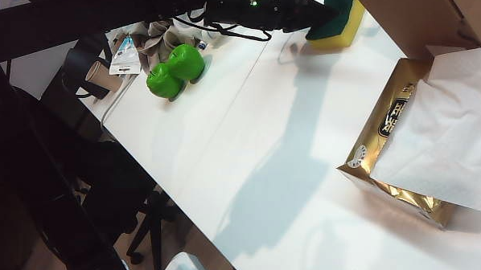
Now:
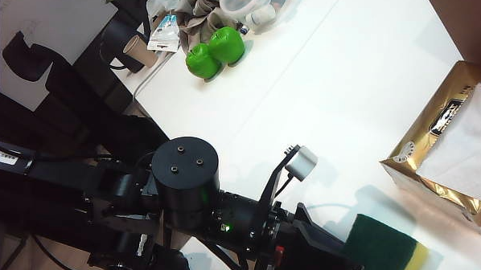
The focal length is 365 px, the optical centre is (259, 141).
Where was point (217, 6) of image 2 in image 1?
[171, 25]
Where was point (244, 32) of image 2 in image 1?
[203, 47]
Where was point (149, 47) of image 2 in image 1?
[111, 72]
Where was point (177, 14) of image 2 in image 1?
[133, 37]
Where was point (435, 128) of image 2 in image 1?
[383, 129]
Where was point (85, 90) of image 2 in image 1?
[53, 122]
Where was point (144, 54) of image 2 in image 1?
[106, 79]
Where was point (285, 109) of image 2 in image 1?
[248, 122]
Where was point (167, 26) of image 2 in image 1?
[127, 48]
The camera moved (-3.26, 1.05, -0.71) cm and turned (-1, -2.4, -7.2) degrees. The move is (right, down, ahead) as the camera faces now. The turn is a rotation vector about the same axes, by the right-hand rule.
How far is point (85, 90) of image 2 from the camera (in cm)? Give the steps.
In image 1: (53, 122)
Lens distortion: small
Without the rotation = (53, 122) rotated by (1, 2.4, 7.2) degrees = (77, 92)
Parallax in x = 77 - 85 = -8 px, too small to triangulate
Estimated depth: about 168.4 cm
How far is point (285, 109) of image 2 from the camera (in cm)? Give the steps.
In image 1: (248, 122)
Lens distortion: small
Without the rotation = (248, 122) rotated by (1, 2.4, 7.2) degrees = (266, 115)
Parallax in x = 266 - 285 = -19 px
Pixels from centre = 266 - 259 = 7 px
Depth = (focal length * move right - pixels from centre * move ahead) / parallax = (365 * (-3.26) - 7 * (-0.71)) / (-19) = (-1189.9 - (-4.97)) / (-19) = -1184.93 / (-19) = 62.4 cm
